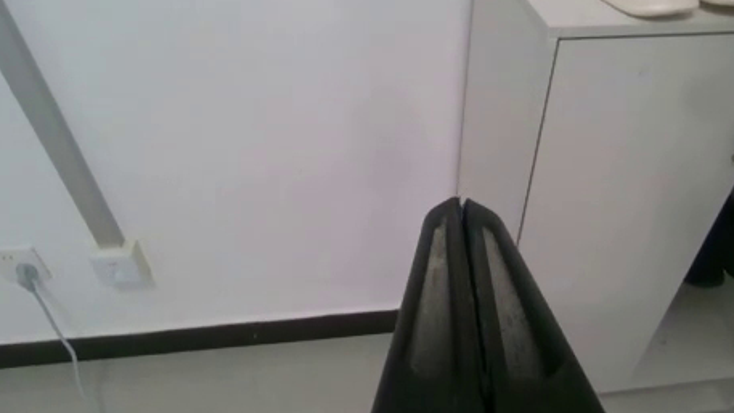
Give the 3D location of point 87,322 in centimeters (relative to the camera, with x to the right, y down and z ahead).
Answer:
(-40.3, 16.9, 78.9)

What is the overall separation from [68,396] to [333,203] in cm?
50.9

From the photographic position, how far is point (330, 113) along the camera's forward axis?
2.009 feet

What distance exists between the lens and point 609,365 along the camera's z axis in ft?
2.02

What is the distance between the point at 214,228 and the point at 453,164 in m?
0.32

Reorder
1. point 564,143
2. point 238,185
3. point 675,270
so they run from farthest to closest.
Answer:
point 238,185, point 675,270, point 564,143

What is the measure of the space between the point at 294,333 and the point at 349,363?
0.10 metres

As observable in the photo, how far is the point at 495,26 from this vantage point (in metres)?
0.46

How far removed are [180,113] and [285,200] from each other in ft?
0.52

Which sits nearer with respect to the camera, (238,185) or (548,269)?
(548,269)

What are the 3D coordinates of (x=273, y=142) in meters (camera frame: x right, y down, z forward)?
(-0.107, -0.074, 0.630)

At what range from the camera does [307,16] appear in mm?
549

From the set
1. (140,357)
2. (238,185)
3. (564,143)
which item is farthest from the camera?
(140,357)

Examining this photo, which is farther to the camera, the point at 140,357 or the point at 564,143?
the point at 140,357

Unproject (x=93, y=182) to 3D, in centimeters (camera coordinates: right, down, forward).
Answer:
(-31.7, -2.7, 64.6)

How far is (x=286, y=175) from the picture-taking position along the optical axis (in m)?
0.66

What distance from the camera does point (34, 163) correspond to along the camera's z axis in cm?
62.8

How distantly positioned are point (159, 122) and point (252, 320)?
0.34 meters

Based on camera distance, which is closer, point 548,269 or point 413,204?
point 548,269

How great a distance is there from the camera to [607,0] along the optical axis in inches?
13.35

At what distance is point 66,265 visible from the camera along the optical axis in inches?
28.44

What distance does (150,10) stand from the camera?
540mm

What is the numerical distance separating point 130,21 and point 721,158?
55.8 cm
